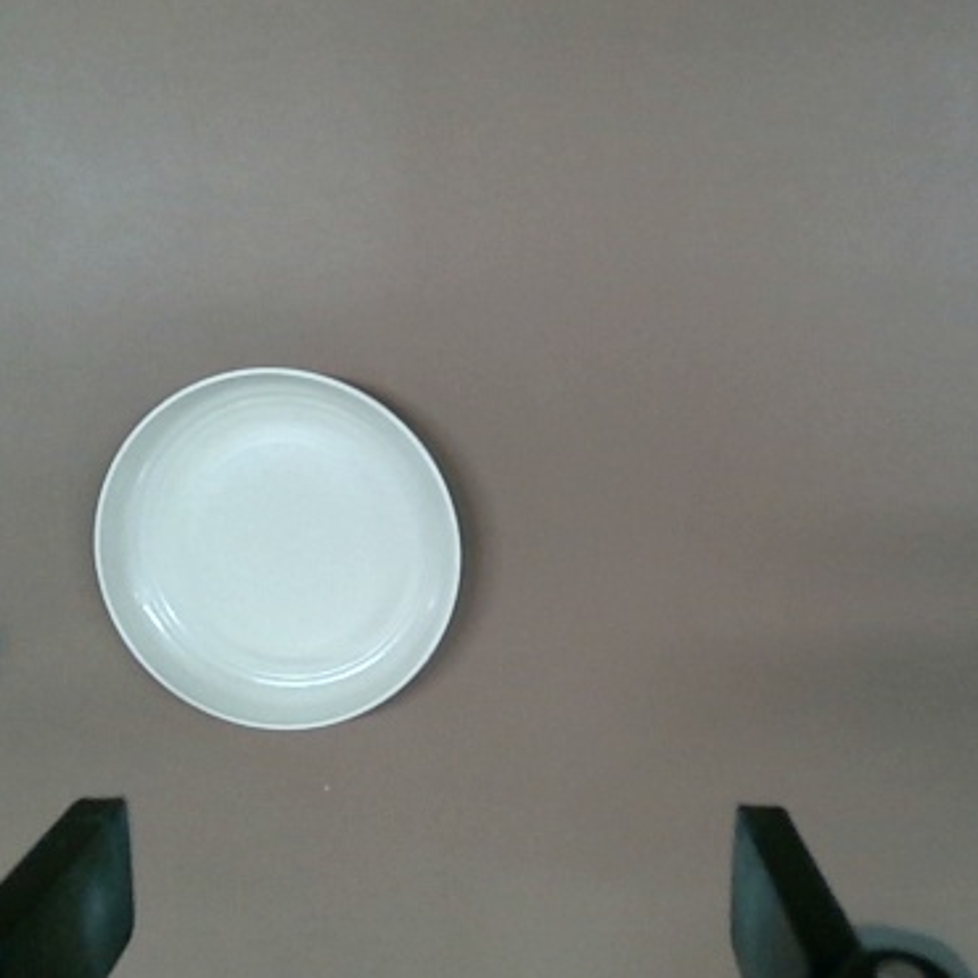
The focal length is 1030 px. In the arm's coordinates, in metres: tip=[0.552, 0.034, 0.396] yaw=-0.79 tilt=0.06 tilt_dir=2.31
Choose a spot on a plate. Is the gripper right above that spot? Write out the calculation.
Plate: pixel (276, 516)
Spot straight below the gripper: (524, 482)
Offset right in the picture ≈ -0.136 m
Offset up in the picture ≈ -0.018 m
Picture right, in the arm's axes = (cos(yaw), sin(yaw)) = (cos(-0.79), sin(-0.79)) = (0.704, -0.710)
Picture up, in the arm's axes = (-sin(yaw), cos(yaw)) = (0.710, 0.704)
Move = offset right × picture right + offset up × picture up = -0.136 × (0.704, -0.710) + (-0.018) × (0.710, 0.704) = (-0.109, 0.084) m
New position = tip + move = (0.552, 0.034) + (-0.109, 0.084) = (0.443, 0.118) m
Length of the move = √((-0.109)² + 0.084²) = 0.138 m
Lined up (within 0.02 m)? 0.138 ≥ 0.02, so no
